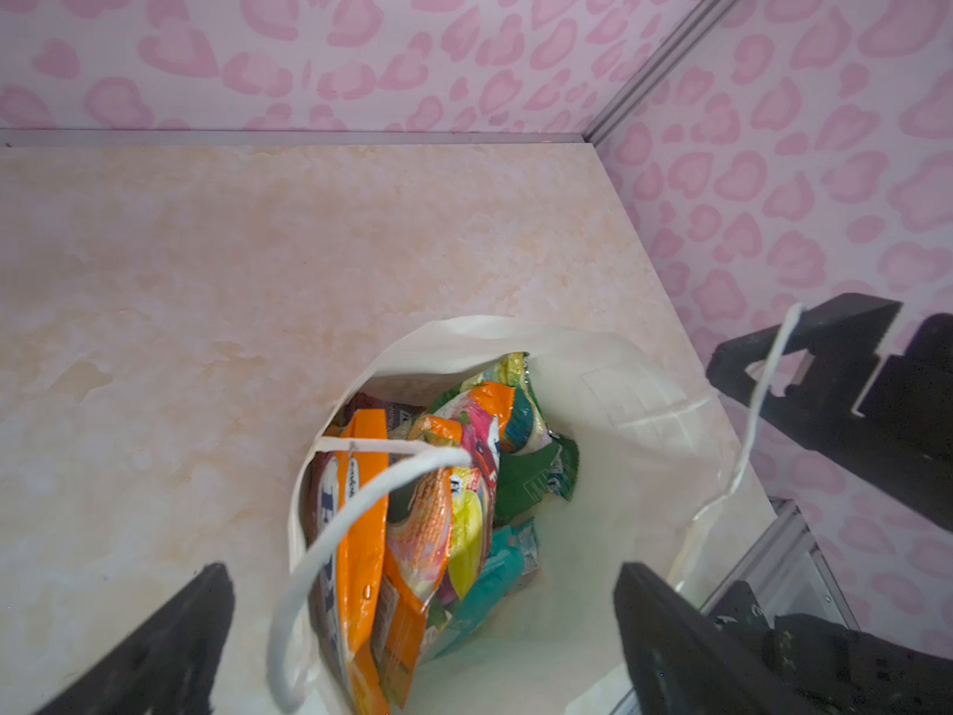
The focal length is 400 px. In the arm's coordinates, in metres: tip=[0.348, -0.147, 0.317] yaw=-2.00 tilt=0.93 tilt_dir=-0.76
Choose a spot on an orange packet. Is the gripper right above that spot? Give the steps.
Orange packet: pixel (348, 579)
Going straight down, the gripper lands at: (334, 564)
Error right in the picture ≈ 0.007 m
Error up in the picture ≈ -0.006 m
Picture right, in the arm's axes = (cos(yaw), sin(yaw)) = (cos(-2.00), sin(-2.00)) = (-0.416, -0.909)
Picture up, in the arm's axes = (-sin(yaw), cos(yaw)) = (0.909, -0.416)
Move = error right × picture right + error up × picture up = 0.007 × (-0.416, -0.909) + (-0.006) × (0.909, -0.416) = (-0.008, -0.004) m
Target = tip + move = (0.348, -0.147) + (-0.008, -0.004) = (0.340, -0.151) m
Distance to move = √((-0.008)² + (-0.004)²) = 0.009 m
Lined up (within 0.02 m)? 0.009 < 0.02, so yes
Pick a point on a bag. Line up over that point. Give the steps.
Bag: pixel (634, 453)
Going straight down, the gripper lands at: (334, 564)
Error right in the picture ≈ 0.196 m
Error up in the picture ≈ 0.057 m
Picture right, in the arm's axes = (cos(yaw), sin(yaw)) = (cos(-2.00), sin(-2.00)) = (-0.416, -0.909)
Picture up, in the arm's axes = (-sin(yaw), cos(yaw)) = (0.909, -0.416)
Move = error right × picture right + error up × picture up = 0.196 × (-0.416, -0.909) + 0.057 × (0.909, -0.416) = (-0.030, -0.202) m
Target = tip + move = (0.348, -0.147) + (-0.030, -0.202) = (0.318, -0.349) m
Distance to move = √((-0.030)² + (-0.202)²) = 0.204 m
Lined up before moving (within 0.02 m)? 0.204 ≥ 0.02, so no
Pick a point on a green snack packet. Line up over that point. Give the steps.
Green snack packet: pixel (530, 475)
Going straight down, the gripper lands at: (334, 564)
Error right in the picture ≈ 0.155 m
Error up in the picture ≈ 0.048 m
Picture right, in the arm's axes = (cos(yaw), sin(yaw)) = (cos(-2.00), sin(-2.00)) = (-0.416, -0.909)
Picture up, in the arm's axes = (-sin(yaw), cos(yaw)) = (0.909, -0.416)
Move = error right × picture right + error up × picture up = 0.155 × (-0.416, -0.909) + 0.048 × (0.909, -0.416) = (-0.021, -0.161) m
Target = tip + move = (0.348, -0.147) + (-0.021, -0.161) = (0.327, -0.308) m
Distance to move = √((-0.021)² + (-0.161)²) = 0.162 m
Lined up before moving (within 0.02 m)? 0.162 ≥ 0.02, so no
